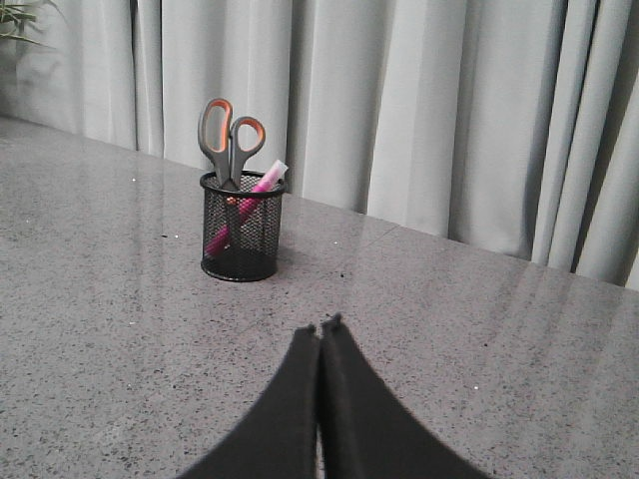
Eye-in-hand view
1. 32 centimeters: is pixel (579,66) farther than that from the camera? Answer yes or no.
yes
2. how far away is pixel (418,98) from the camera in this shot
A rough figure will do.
67 centimeters
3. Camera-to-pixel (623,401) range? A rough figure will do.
39 centimeters
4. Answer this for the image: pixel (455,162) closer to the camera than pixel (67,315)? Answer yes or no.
no
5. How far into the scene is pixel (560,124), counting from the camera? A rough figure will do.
61 centimeters
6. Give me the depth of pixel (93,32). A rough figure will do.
97 centimeters
